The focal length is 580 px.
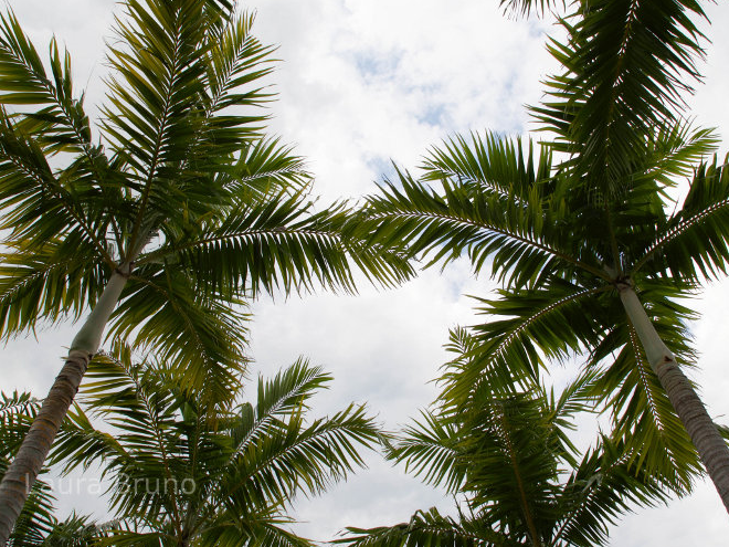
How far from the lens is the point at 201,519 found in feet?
22.4

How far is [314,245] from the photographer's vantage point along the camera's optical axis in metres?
4.89

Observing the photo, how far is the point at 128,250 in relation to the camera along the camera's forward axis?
4.63 m

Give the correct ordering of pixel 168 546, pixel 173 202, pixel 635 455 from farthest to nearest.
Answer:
pixel 168 546 → pixel 635 455 → pixel 173 202

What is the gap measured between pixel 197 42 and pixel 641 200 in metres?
3.84

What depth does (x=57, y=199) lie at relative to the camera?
14.4 feet

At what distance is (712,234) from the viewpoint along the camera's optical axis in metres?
4.61

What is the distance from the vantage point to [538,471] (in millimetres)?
5925

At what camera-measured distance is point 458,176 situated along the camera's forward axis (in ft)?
20.0

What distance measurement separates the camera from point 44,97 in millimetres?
4432

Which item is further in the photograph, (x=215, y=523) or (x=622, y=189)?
(x=215, y=523)

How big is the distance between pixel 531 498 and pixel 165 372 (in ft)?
12.8

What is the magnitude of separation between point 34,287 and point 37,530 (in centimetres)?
441

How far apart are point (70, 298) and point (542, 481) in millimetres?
4820

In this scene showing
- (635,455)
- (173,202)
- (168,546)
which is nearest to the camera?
(173,202)

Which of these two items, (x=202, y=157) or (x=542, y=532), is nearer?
(x=202, y=157)

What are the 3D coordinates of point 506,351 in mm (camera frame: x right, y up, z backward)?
(1242, -685, -5078)

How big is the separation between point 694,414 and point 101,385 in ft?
16.1

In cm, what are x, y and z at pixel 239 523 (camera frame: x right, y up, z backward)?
(-137, -274, -645)

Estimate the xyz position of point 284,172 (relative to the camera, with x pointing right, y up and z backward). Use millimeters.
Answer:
(-962, 1210, -7054)

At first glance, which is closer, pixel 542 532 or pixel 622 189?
pixel 622 189

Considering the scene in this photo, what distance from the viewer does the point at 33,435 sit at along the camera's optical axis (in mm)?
3492

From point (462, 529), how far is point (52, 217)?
468 centimetres
